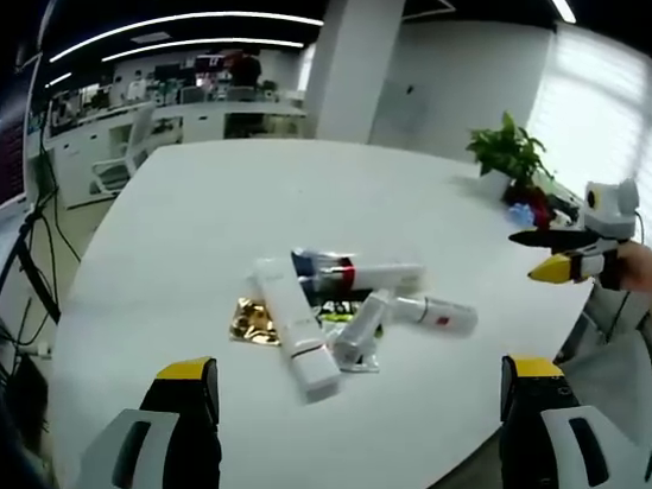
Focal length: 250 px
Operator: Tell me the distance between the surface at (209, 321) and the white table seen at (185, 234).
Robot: 19.6 centimeters
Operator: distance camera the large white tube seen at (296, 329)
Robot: 24.6 centimeters
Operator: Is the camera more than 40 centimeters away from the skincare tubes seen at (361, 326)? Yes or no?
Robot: no
